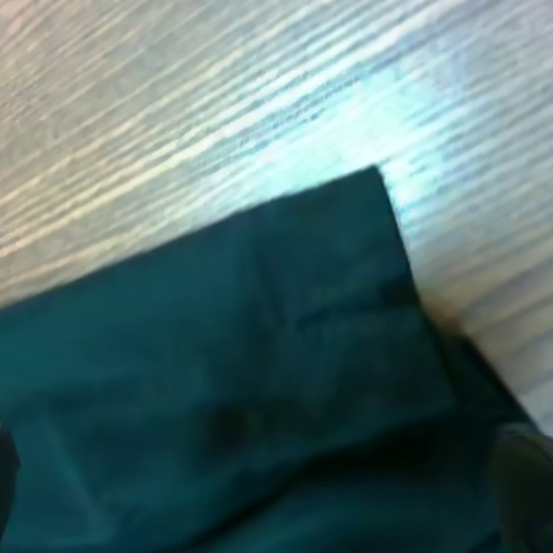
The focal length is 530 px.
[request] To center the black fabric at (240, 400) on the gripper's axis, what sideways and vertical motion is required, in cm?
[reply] Move the gripper 0.5 cm left and 6.3 cm down.
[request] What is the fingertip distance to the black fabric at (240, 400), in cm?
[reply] That's about 10.9 cm.
